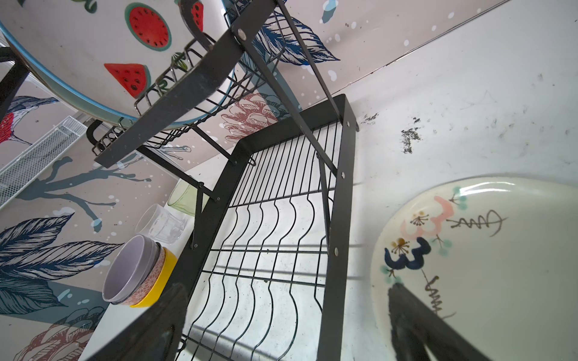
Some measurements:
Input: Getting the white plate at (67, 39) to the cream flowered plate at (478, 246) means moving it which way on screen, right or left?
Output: Right.
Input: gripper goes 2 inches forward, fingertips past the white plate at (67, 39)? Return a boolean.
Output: False
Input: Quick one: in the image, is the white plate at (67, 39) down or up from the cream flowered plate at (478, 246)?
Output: Up.
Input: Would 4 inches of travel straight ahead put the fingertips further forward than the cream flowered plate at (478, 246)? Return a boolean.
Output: True
